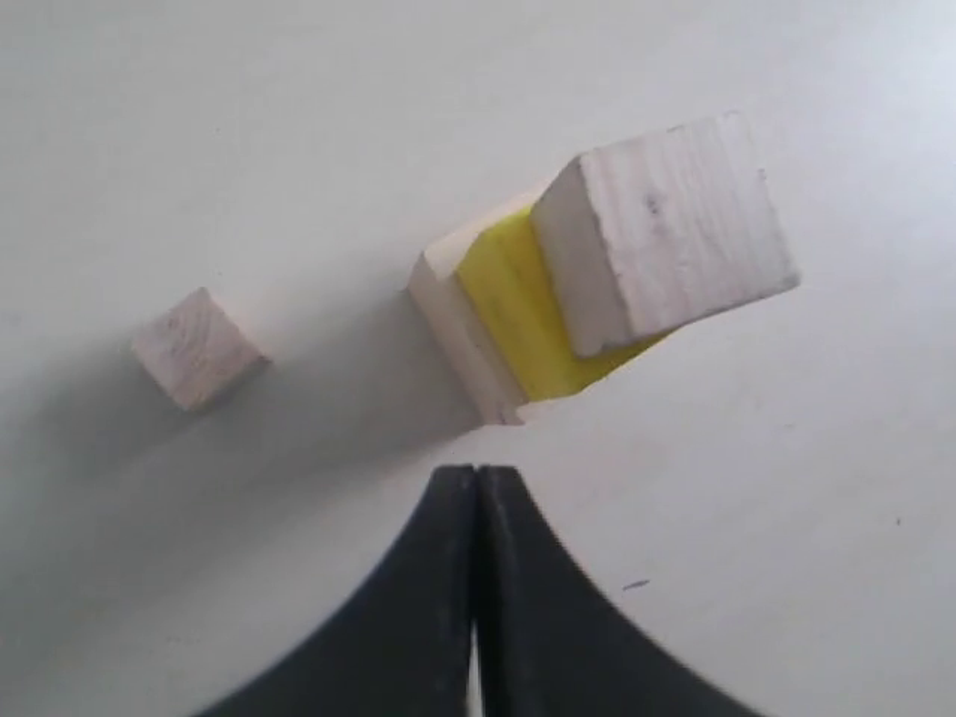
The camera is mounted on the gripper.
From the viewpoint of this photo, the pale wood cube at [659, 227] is 18.7 cm away.
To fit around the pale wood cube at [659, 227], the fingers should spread 6.1 cm.
